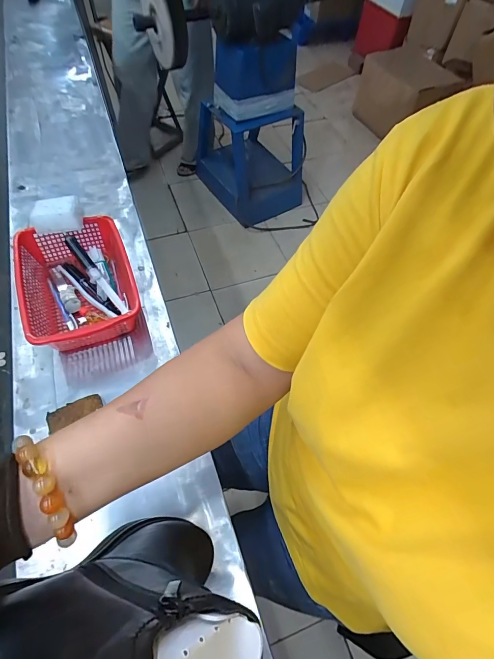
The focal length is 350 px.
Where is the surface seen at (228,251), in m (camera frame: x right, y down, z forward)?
(-0.087, -0.374, 1.672)

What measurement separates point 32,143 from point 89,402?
0.680 m

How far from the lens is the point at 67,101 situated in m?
0.898

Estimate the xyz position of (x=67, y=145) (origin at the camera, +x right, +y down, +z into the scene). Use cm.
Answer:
(-40.4, -41.4, 78.1)

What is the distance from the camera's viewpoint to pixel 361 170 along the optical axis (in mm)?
233

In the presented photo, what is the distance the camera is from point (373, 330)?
20.9cm

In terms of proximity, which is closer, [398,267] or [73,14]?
[398,267]

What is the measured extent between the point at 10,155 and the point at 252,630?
2.936 feet

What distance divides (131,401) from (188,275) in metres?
1.373

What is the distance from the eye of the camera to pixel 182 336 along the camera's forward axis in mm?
1386

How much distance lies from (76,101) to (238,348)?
38.41 inches

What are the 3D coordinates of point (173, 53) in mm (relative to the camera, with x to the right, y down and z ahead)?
(-258, -968, 1217)

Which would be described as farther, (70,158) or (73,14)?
(73,14)

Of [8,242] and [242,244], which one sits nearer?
[8,242]

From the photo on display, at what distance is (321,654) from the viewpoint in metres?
0.927

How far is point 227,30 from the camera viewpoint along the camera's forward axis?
4.012ft

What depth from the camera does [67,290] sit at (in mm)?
545

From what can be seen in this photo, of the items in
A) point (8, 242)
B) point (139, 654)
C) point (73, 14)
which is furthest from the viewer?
point (73, 14)

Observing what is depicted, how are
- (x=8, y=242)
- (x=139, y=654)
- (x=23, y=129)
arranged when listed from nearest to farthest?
1. (x=139, y=654)
2. (x=8, y=242)
3. (x=23, y=129)

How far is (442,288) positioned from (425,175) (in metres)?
0.061

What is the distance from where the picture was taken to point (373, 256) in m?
0.201

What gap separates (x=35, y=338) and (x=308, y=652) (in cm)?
107.3

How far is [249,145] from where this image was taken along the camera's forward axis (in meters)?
1.858
